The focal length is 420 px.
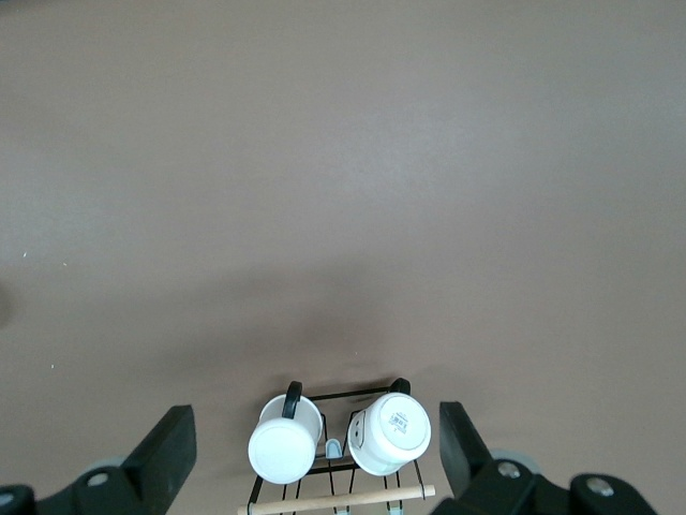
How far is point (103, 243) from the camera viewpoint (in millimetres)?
643

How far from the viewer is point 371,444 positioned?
53.1 cm

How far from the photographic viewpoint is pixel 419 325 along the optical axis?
2.137 ft

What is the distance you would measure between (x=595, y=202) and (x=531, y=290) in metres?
0.16

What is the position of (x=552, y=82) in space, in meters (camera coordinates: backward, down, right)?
(-0.605, -0.261, 0.304)

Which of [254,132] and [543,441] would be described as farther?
[543,441]

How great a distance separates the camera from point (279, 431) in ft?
1.72

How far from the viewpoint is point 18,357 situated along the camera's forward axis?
2.188ft

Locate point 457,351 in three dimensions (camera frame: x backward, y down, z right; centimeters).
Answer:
(-65.5, 14.6, 17.6)

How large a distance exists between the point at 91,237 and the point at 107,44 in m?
0.29

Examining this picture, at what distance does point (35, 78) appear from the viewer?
61.3 cm

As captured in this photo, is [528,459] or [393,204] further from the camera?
[528,459]

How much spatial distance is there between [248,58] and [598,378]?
0.73 meters

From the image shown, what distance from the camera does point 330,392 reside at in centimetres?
66.5

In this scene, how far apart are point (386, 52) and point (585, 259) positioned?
435mm

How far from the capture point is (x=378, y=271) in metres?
0.64

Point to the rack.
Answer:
(343,451)
